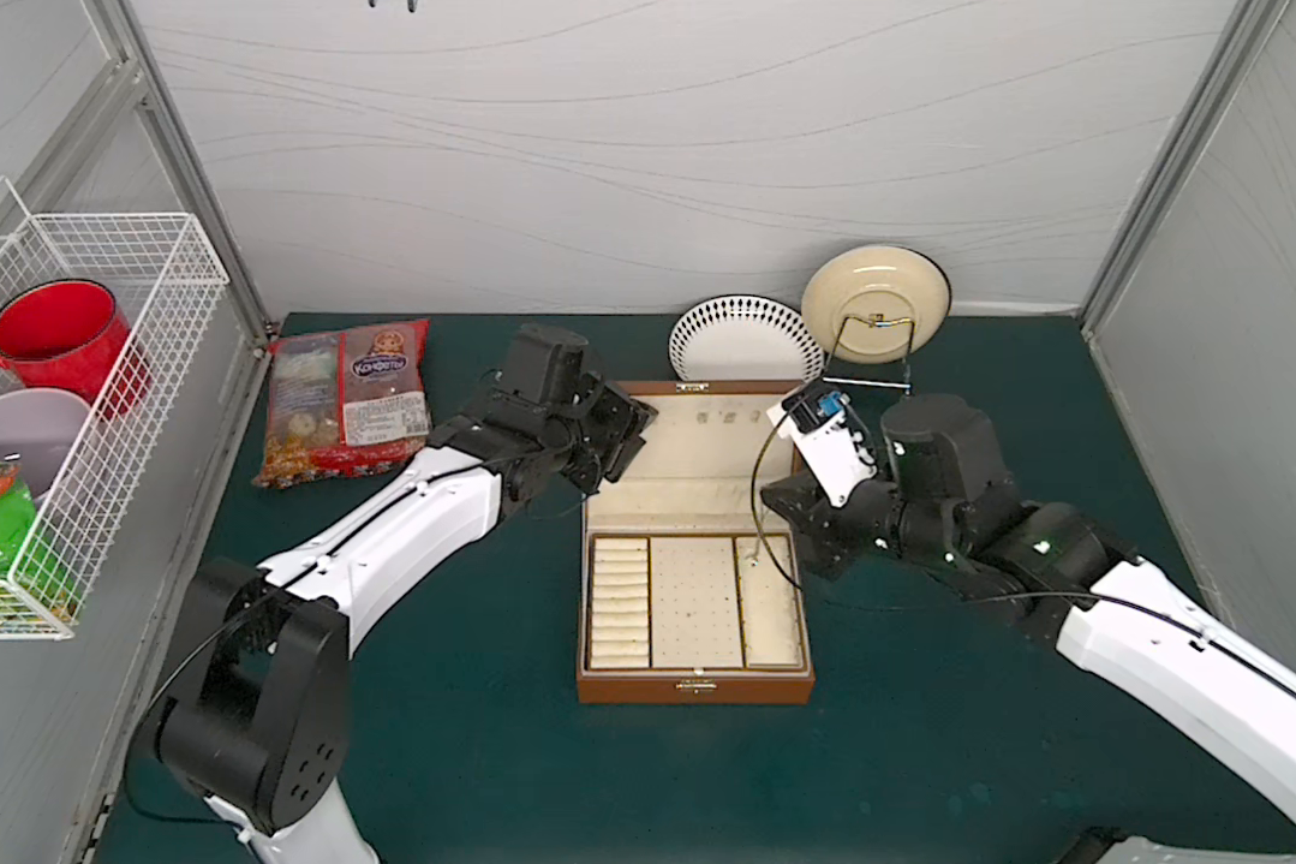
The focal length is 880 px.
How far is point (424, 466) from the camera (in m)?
0.615
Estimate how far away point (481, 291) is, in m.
1.226
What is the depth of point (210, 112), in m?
1.008
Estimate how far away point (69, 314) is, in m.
0.678
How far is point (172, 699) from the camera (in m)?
0.479
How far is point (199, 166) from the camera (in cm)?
106.0
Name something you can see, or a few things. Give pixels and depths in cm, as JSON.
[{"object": "cream plate", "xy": [869, 305], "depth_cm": 105.5}, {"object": "red mug", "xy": [59, 333], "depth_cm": 66.3}, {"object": "wire plate stand", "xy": [825, 375], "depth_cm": 113.6}, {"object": "grey plate in basket", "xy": [40, 429], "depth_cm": 65.2}, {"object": "red snack bag", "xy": [353, 399], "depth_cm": 109.4}]
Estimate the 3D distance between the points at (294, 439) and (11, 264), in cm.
37.0
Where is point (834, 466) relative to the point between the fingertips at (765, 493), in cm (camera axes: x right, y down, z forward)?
3.8, -3.1, -9.9
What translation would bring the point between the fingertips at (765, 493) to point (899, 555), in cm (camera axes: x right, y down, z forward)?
8.3, 3.4, -11.5
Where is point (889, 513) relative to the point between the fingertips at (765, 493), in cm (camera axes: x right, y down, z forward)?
7.2, 0.1, -12.8
